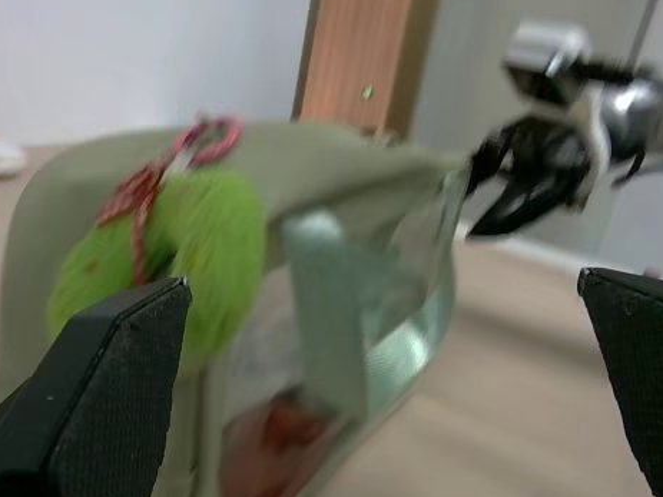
Input: How far is the surface at [105, 305] to the green plush keychain seen at [181, 258]?
Output: 4.2 cm
Input: What's the as-the-crow-flies distance from the surface at [340, 473] to the surface at [507, 457]?
Output: 9.9 cm
Input: The green plush keychain seen at [181, 258] is how far from the camera?
Output: 12.4 cm
Input: Relative to the surface at [188, 231], how far back does the surface at [340, 473] sit?
Output: 15.1 cm
Input: How far away does the surface at [247, 285] sit from the point where this was shot?
Output: 12.8 cm
